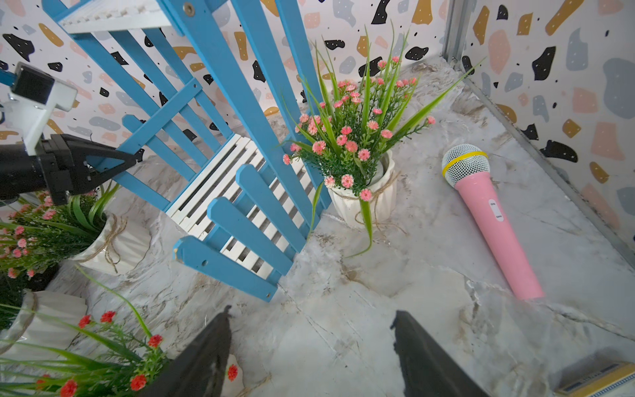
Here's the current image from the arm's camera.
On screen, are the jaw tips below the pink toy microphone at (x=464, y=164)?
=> yes
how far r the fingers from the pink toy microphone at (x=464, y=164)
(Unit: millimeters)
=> 269 millimetres
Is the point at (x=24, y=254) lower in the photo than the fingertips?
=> no
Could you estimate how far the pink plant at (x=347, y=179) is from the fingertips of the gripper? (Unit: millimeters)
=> 121 millimetres
